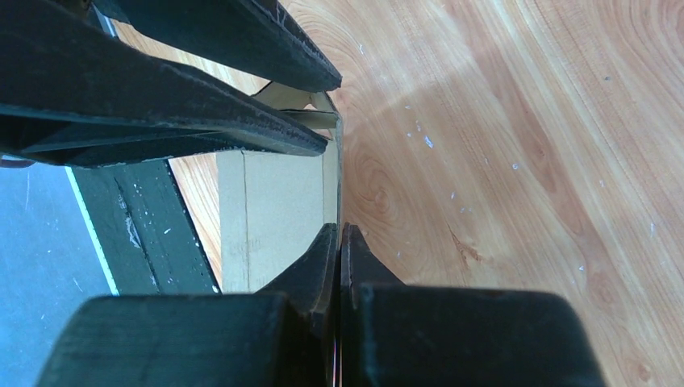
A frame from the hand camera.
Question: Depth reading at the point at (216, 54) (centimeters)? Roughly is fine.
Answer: 11 centimeters

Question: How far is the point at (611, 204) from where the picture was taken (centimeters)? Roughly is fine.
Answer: 19 centimeters

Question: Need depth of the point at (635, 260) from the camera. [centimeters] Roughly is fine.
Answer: 19 centimeters

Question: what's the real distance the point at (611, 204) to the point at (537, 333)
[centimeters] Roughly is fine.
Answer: 21 centimeters

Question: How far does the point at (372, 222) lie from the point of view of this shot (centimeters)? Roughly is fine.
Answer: 24 centimeters

